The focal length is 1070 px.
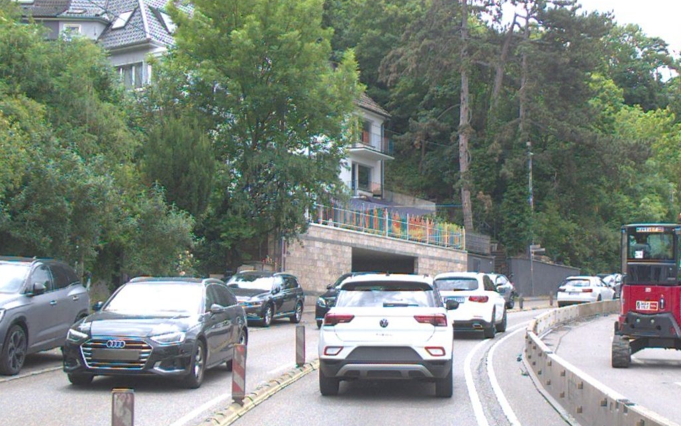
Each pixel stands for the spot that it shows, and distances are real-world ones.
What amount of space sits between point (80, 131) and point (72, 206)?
20.2 feet

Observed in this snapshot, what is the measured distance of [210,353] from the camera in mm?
15130

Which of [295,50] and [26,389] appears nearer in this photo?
[26,389]

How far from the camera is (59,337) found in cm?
1701

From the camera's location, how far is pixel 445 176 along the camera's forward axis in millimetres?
72176

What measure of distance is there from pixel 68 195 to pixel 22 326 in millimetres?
8617

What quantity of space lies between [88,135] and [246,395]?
1759cm

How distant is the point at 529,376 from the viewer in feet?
55.3

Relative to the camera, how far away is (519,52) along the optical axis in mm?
60708

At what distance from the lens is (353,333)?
1313 cm

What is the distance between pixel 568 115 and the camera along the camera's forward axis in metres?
63.3

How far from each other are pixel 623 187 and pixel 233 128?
45521mm

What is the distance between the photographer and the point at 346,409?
1262 cm

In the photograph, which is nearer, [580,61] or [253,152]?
[253,152]

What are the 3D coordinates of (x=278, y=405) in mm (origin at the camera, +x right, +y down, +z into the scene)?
(-749, 2227, 12878)

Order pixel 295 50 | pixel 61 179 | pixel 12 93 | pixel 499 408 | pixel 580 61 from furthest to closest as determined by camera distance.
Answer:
pixel 580 61
pixel 295 50
pixel 12 93
pixel 61 179
pixel 499 408

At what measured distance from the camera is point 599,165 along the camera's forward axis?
72.2m

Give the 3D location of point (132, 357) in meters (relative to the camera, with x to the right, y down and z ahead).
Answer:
(-2.79, 1.84, 14.31)

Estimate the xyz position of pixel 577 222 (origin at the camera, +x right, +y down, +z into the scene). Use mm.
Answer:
(16915, 642, 75849)

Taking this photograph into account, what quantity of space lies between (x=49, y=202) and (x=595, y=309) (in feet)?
79.9

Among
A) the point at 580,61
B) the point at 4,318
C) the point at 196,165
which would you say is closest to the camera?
the point at 4,318

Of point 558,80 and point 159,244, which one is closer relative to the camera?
point 159,244

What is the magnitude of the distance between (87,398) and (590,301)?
29.9 metres
